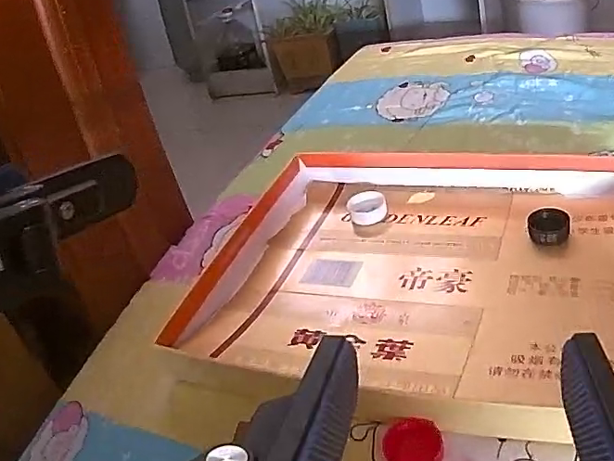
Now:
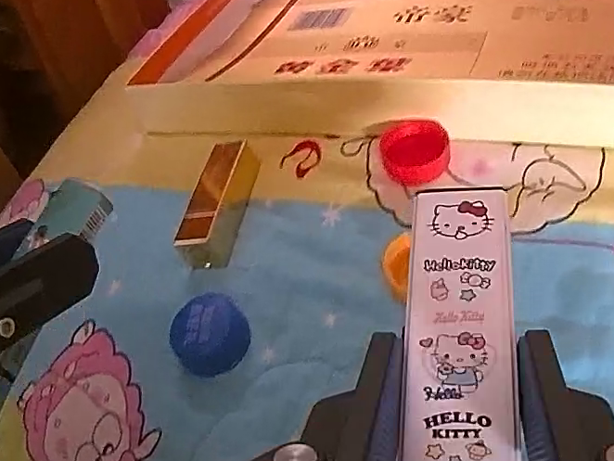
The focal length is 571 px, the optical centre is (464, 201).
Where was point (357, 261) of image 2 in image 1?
out of view
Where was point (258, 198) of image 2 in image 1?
out of view
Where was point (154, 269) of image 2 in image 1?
out of view
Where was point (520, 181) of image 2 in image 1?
out of view
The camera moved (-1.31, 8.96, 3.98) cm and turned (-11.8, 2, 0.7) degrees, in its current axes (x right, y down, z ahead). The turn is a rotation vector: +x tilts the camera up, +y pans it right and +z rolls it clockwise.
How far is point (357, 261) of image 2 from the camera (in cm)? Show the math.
In image 1: out of view, so can't triangulate
Depth by eye ≈ 21.6 cm
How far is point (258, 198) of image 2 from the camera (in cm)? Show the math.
In image 1: out of view, so can't triangulate
Depth by eye ≈ 24.5 cm
